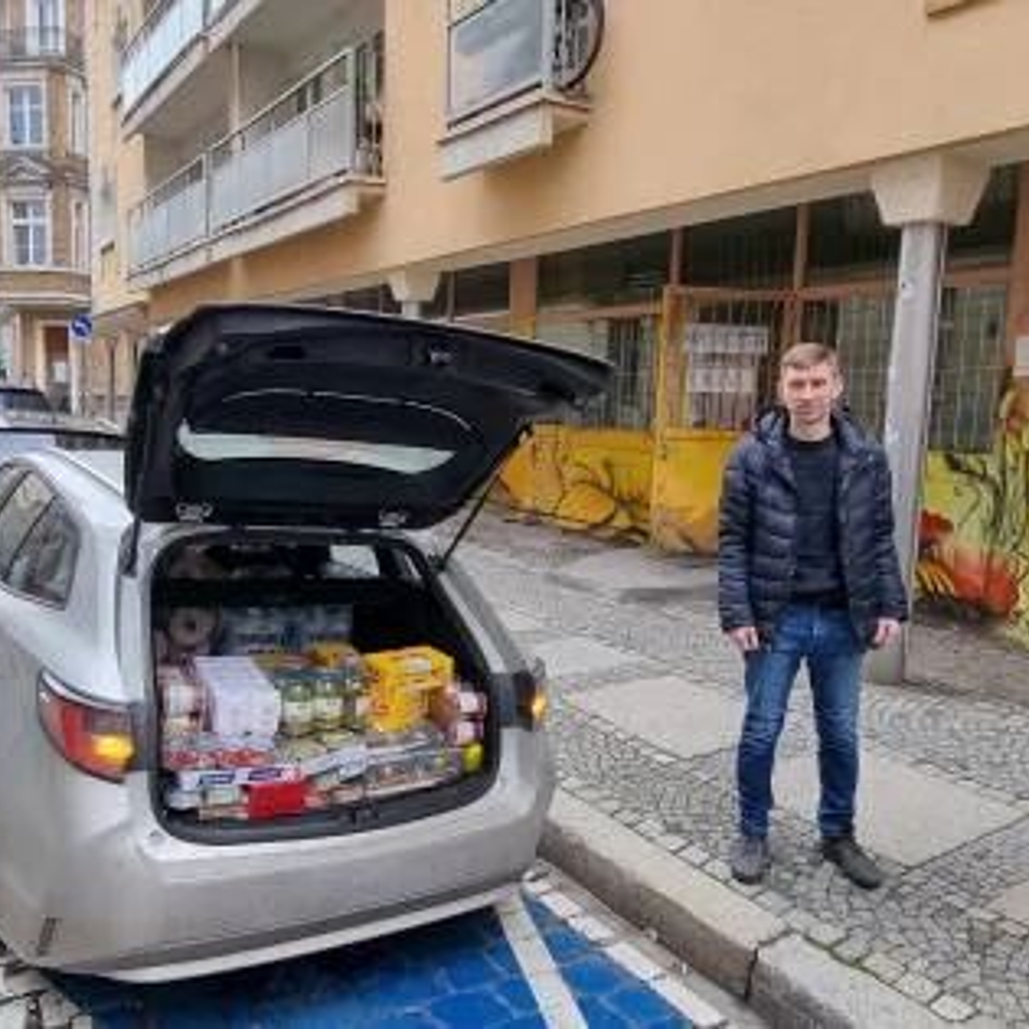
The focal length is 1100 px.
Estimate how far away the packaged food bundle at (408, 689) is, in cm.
332.8
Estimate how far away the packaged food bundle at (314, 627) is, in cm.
371.7
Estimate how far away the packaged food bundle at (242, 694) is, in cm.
302.7
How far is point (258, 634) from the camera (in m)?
3.607
